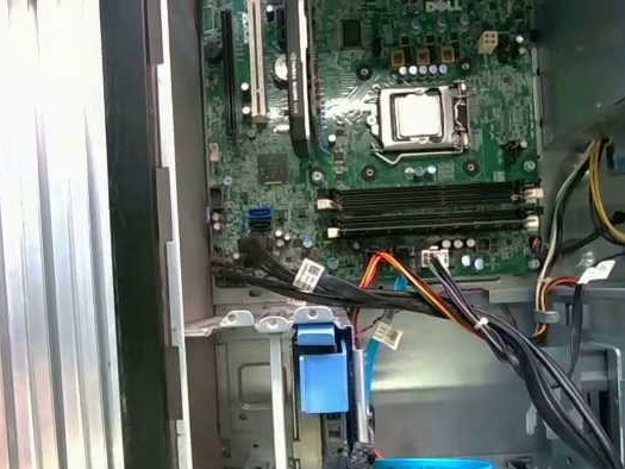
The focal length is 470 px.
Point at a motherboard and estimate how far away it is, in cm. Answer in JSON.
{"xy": [372, 125], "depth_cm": 34.7}
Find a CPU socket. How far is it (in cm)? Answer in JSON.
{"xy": [422, 119], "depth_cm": 34.5}
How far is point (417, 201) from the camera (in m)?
0.34
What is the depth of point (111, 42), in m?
0.19
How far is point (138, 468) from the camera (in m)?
0.20
